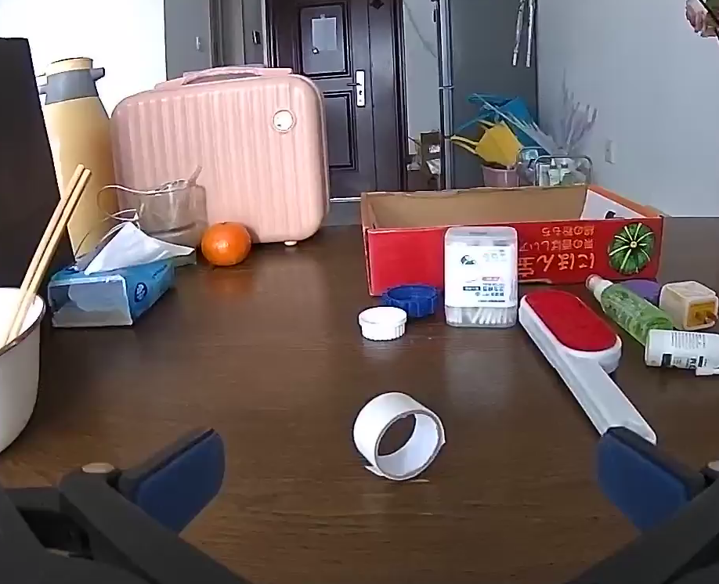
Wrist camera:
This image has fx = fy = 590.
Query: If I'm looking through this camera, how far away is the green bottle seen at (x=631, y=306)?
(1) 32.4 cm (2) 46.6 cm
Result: 2
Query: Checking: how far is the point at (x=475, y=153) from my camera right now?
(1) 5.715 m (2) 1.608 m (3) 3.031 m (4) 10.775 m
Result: 3
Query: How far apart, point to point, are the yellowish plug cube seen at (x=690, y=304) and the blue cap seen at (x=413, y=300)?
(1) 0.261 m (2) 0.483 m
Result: 1
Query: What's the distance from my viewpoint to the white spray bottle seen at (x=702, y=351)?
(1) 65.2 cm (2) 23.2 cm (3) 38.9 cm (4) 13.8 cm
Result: 3
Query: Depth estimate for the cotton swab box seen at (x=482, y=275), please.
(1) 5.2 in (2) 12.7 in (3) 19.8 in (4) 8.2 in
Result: 3
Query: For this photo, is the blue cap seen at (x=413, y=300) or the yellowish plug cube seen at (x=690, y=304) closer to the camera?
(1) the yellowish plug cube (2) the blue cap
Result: 1
